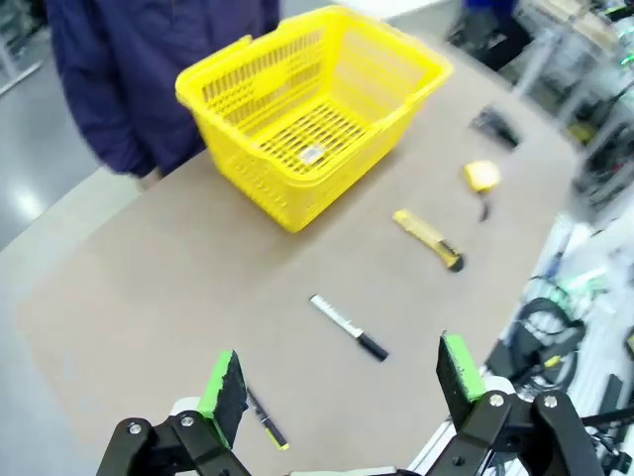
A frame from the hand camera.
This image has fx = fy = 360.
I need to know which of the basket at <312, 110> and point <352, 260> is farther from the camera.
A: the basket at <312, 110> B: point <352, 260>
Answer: A: the basket at <312, 110>
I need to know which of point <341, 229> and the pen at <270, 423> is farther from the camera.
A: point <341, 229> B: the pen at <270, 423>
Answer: A: point <341, 229>
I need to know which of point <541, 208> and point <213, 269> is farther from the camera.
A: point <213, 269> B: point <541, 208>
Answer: B: point <541, 208>
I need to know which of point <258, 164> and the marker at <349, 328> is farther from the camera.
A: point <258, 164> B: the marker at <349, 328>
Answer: B: the marker at <349, 328>
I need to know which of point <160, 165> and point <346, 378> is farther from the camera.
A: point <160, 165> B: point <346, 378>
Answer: A: point <160, 165>
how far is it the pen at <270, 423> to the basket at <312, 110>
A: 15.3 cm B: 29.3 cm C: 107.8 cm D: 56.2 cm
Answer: D: 56.2 cm
